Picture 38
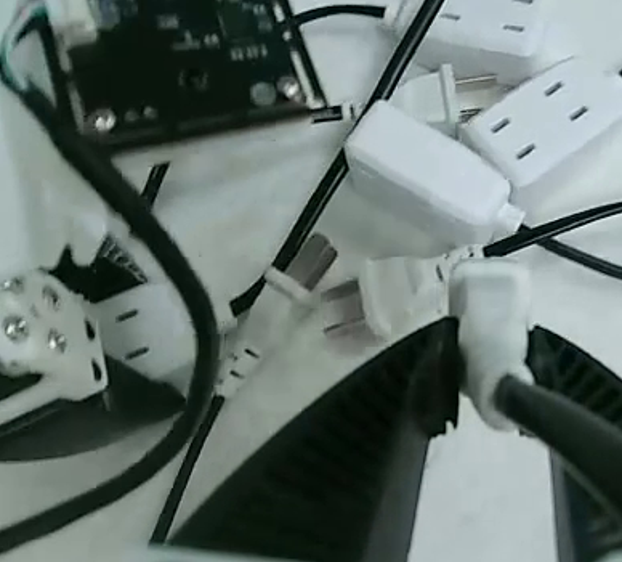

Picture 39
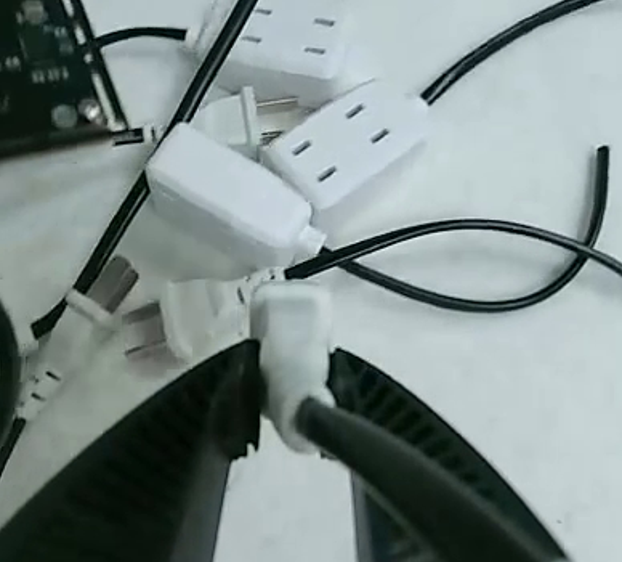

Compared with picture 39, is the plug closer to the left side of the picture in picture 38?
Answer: No
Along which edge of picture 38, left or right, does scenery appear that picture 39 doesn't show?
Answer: Left
